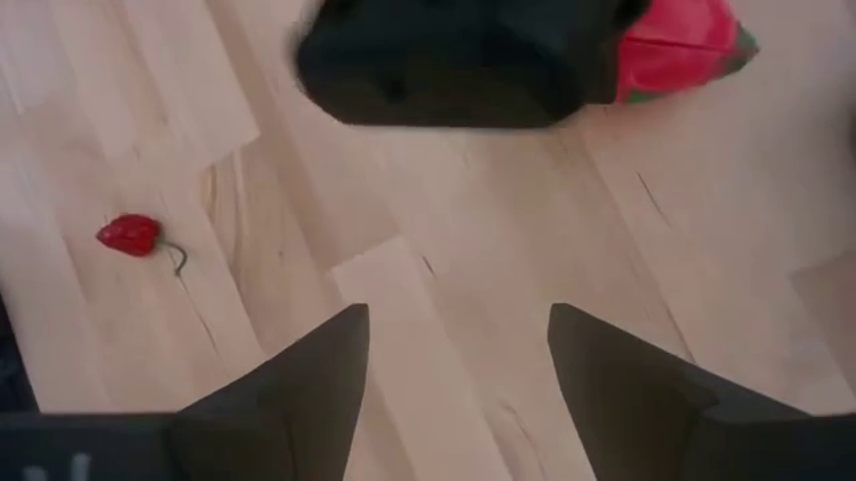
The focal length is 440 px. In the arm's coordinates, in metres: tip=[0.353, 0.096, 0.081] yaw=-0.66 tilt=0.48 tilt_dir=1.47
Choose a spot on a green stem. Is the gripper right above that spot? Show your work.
Green stem: pixel (165, 242)
Going straight down, the gripper lands at: (500, 292)
Gap right in the image: about -0.179 m
Gap up in the image: about 0.024 m
Image right, in the arm's axes = (cos(yaw), sin(yaw)) = (cos(-0.66), sin(-0.66)) = (0.790, -0.613)
Image up, in the arm's axes = (-sin(yaw), cos(yaw)) = (0.613, 0.790)
Move = gap right * image right + gap up * image up = -0.179 * (0.790, -0.613) + 0.024 * (0.613, 0.790) = (-0.127, 0.129) m
Target = tip + move = (0.353, 0.096) + (-0.127, 0.129) = (0.226, 0.225) m
Distance to move = sqrt((-0.127)^2 + 0.129^2) = 0.181 m
Lined up (within 0.02 m)? 0.181 >= 0.02, so no
